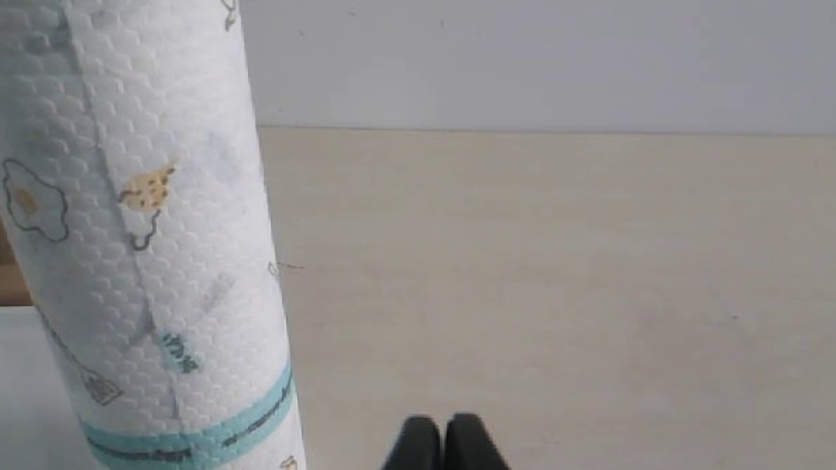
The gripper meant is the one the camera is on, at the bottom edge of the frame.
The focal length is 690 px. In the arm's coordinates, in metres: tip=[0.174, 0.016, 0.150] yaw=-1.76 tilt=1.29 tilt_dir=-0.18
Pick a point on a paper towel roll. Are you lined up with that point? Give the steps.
Paper towel roll: pixel (136, 216)
Going straight down, the gripper lands: below the image
Error right in the image ≈ -0.090 m
Error up in the image ≈ 0.096 m
Image right, in the arm's axes = (cos(yaw), sin(yaw)) = (cos(-1.76), sin(-1.76)) = (-0.188, -0.982)
Image up, in the arm's axes = (-sin(yaw), cos(yaw)) = (0.982, -0.188)
Move = error right * image right + error up * image up = -0.090 * (-0.188, -0.982) + 0.096 * (0.982, -0.188) = (0.111, 0.070) m
Goal = tip + move = (0.174, 0.016) + (0.111, 0.070) = (0.285, 0.086) m
Distance to move = sqrt(0.111^2 + 0.070^2) = 0.131 m
Lined up (within 0.02 m)? 0.131 >= 0.02, so no
